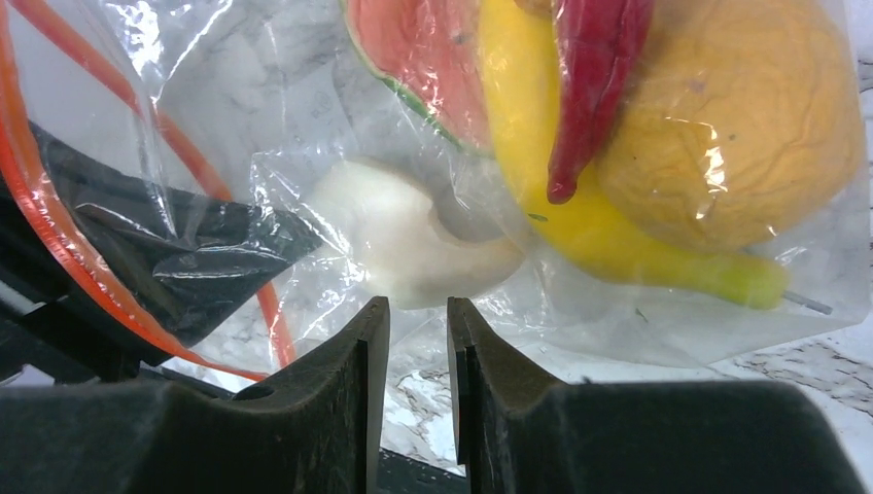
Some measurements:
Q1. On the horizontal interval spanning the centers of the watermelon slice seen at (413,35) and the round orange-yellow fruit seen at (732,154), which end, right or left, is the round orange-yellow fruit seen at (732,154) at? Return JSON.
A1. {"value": "right"}

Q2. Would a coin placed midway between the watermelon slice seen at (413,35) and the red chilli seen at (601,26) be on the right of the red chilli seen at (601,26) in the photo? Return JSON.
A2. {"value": "no"}

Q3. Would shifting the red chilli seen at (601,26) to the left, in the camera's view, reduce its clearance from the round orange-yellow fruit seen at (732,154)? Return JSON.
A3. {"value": "no"}

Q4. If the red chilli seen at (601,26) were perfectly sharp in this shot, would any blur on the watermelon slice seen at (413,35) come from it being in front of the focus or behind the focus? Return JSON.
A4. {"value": "behind the focus"}

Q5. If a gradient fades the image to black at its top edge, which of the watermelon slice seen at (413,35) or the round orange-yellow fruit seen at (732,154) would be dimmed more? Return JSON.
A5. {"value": "the watermelon slice"}

